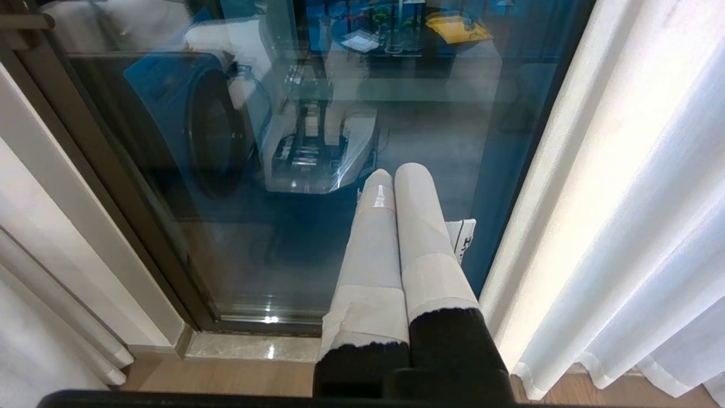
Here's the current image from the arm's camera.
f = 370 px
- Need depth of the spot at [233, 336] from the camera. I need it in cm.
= 126.1
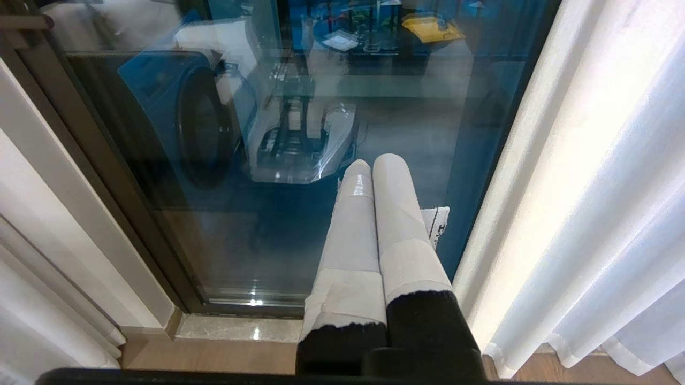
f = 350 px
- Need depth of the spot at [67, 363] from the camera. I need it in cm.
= 100.2
